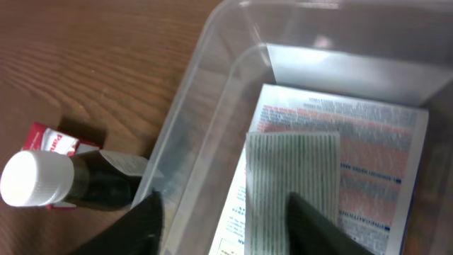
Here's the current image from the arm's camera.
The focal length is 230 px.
Prompt: Would the horizontal pixel coordinate of the centre be smaller than that of the white cap at (x=38, y=172)?
Response: No.

Prompt: On a round trip from its current spot to the bottle at (x=92, y=179) and back, does the gripper's return leg head left in the camera view?
Response: No.

